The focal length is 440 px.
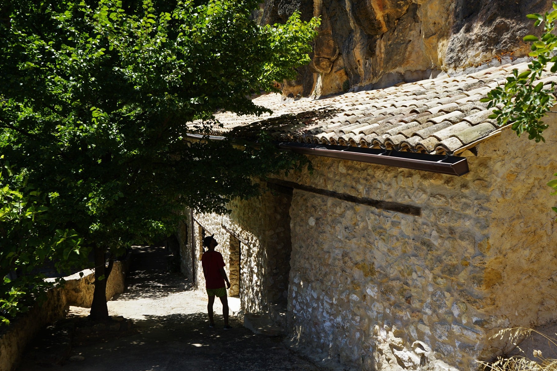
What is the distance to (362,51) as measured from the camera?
919 centimetres

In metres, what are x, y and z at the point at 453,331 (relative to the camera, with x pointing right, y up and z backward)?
(1.51, -1.26, -3.80)

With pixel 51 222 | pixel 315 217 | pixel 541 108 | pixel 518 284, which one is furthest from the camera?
pixel 315 217

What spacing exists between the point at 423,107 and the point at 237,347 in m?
4.14

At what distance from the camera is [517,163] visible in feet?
11.9

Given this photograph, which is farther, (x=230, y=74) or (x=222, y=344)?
(x=222, y=344)

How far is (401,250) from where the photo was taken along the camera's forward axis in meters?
4.35

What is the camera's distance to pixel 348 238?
5153 mm

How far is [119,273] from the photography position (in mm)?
12852

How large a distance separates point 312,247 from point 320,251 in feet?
0.70

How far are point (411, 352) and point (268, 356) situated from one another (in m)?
2.22

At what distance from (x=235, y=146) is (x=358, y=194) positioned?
11.6 feet

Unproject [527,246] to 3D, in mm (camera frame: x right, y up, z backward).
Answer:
(2161, -534, -3821)

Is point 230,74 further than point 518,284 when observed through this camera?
Yes

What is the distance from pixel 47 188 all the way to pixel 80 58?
1.55m

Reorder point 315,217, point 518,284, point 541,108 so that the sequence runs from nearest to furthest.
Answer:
1. point 541,108
2. point 518,284
3. point 315,217

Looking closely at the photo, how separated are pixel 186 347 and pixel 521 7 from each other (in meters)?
6.54

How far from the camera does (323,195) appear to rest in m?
5.60

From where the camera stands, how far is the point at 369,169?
471 centimetres

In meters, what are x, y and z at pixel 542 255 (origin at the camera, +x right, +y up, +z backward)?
(2.35, -0.63, -3.93)

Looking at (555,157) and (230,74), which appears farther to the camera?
(230,74)

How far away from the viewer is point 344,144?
15.2 ft

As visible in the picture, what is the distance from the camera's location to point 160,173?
585 centimetres
